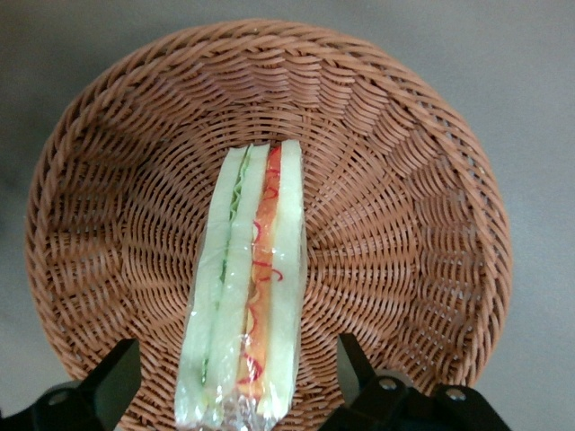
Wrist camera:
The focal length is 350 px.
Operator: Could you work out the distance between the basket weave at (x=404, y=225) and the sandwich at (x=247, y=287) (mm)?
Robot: 125
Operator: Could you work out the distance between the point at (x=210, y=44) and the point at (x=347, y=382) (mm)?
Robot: 172
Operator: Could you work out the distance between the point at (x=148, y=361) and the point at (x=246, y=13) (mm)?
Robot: 259
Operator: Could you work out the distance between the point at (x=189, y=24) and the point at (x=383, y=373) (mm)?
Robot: 237
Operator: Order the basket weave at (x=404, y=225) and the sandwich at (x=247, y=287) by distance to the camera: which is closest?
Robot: sandwich
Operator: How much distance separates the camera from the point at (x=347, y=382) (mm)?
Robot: 129
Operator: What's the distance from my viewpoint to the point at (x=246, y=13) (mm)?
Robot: 227
